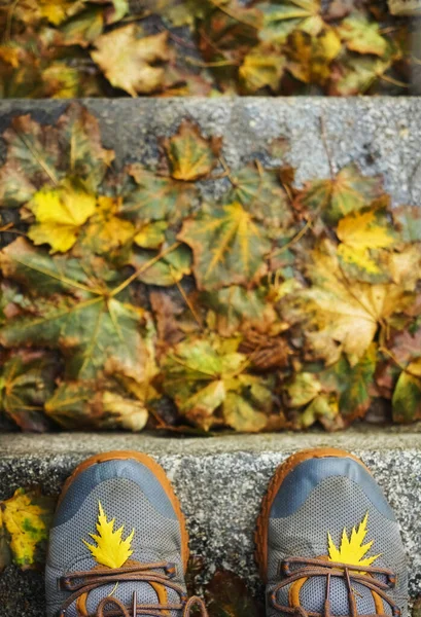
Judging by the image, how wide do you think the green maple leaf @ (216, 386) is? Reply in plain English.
About 10.8 cm across.
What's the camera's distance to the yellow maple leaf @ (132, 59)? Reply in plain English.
About 97.0 cm from the camera.
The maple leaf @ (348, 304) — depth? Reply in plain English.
It's 90.7 cm away.
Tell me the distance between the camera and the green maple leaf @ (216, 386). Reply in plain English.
Approximately 90.5 cm.
